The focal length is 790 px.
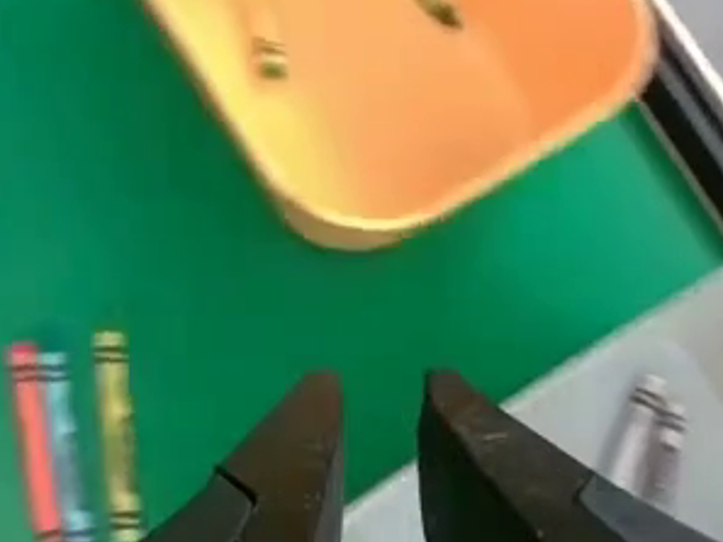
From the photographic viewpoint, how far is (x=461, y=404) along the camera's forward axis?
9.5 cm

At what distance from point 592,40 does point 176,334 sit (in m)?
0.19

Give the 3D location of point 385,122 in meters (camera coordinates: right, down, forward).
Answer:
(0.010, -0.063, 0.339)

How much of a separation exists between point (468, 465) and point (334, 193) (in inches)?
9.80

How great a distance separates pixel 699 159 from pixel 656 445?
5.03 inches

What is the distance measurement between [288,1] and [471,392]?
0.28 metres

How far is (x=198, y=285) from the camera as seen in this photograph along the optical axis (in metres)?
0.31

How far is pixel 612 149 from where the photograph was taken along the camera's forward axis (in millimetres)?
359

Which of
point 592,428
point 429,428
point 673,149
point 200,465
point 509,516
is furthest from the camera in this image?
point 673,149

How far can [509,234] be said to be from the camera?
0.34 meters

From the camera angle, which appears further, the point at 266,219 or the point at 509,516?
the point at 266,219

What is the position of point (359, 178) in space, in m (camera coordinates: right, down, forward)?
(-0.002, -0.038, 0.330)

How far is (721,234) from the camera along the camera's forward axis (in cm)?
35.7

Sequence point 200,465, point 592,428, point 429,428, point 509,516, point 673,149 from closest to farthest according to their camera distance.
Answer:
1. point 509,516
2. point 429,428
3. point 200,465
4. point 592,428
5. point 673,149

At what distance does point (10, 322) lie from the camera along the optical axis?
29.6 cm

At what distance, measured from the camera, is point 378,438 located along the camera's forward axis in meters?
0.31

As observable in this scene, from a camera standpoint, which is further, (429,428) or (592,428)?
(592,428)

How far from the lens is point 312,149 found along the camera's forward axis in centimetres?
33.0

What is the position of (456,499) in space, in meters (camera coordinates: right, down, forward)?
(0.010, 0.025, 0.088)

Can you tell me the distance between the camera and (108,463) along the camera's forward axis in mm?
284

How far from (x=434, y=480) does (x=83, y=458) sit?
0.22m

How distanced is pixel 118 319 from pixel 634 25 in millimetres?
216

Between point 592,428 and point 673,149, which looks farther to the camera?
point 673,149
